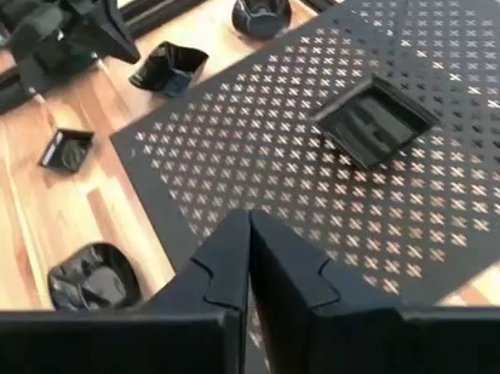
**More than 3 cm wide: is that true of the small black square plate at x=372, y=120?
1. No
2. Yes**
2

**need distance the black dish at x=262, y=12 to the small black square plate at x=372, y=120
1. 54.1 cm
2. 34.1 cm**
2

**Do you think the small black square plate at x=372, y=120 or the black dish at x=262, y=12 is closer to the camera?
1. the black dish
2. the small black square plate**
2

